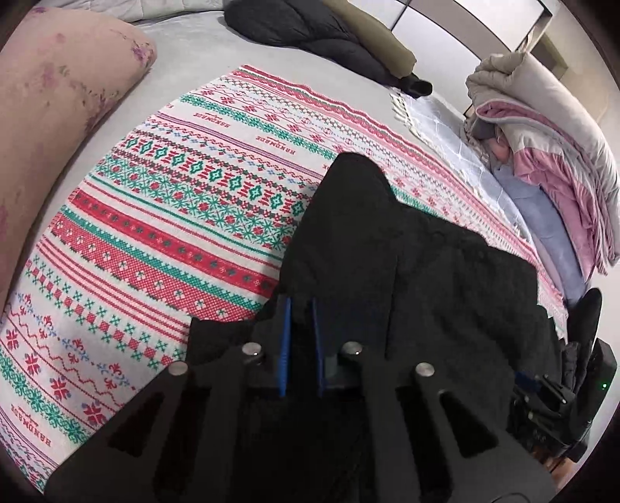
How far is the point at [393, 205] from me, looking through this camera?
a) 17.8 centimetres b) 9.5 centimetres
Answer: a
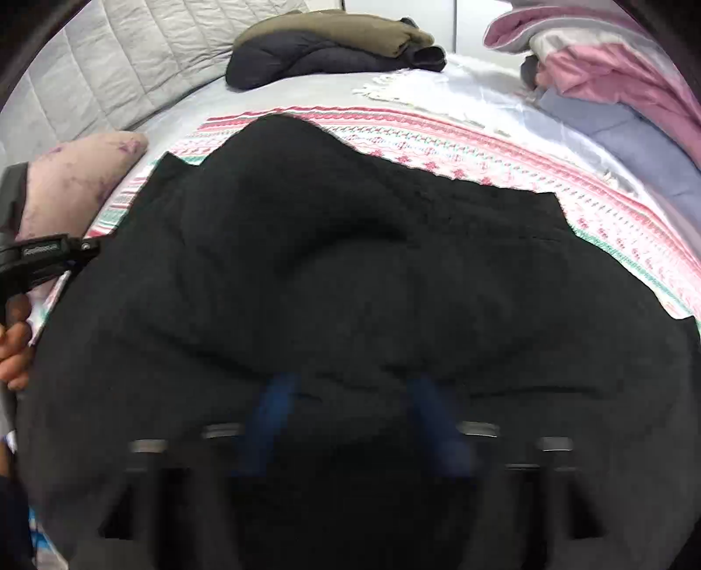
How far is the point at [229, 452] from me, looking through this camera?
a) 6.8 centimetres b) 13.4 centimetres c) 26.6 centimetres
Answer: a
